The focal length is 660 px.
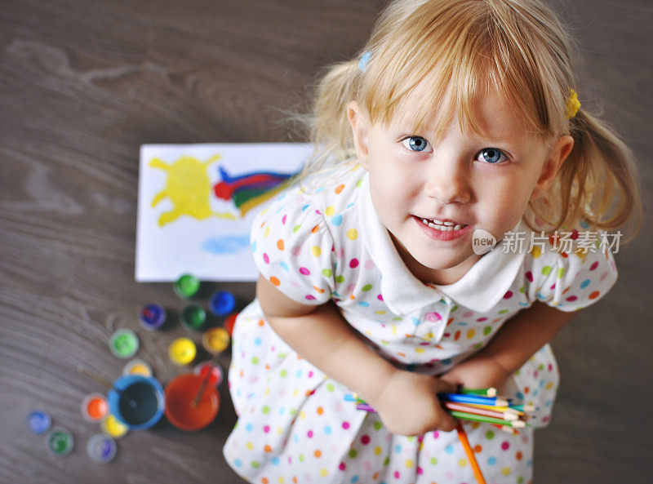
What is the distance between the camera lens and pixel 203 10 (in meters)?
1.26

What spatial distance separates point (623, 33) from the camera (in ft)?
4.08

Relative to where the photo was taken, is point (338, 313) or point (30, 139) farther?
point (30, 139)

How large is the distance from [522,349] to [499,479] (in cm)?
16

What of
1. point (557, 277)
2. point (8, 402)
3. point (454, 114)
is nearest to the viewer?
point (454, 114)

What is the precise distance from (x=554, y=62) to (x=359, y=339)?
1.35 feet

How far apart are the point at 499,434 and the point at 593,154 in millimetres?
362

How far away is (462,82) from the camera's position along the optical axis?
499 mm

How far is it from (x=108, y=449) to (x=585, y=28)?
3.63ft

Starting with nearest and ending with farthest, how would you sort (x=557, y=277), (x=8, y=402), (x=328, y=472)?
(x=557, y=277), (x=328, y=472), (x=8, y=402)

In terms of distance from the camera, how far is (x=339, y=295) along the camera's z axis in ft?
2.39

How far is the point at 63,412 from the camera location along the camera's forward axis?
105 centimetres

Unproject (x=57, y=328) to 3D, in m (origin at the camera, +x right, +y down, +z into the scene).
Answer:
(-0.44, 0.14, 1.09)

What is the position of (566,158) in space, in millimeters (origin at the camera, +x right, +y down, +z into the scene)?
(241, -84, 667)

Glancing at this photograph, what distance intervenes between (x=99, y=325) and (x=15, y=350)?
0.14 m

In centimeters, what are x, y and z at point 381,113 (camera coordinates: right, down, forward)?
(5, -11, 55)

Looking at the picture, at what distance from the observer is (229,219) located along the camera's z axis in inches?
44.3

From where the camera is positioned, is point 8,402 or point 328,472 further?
point 8,402

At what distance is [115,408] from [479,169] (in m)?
0.72

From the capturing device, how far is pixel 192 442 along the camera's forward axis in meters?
1.03

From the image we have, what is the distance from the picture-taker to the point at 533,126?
20.4 inches

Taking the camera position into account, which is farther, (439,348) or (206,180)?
(206,180)

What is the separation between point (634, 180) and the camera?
730 mm
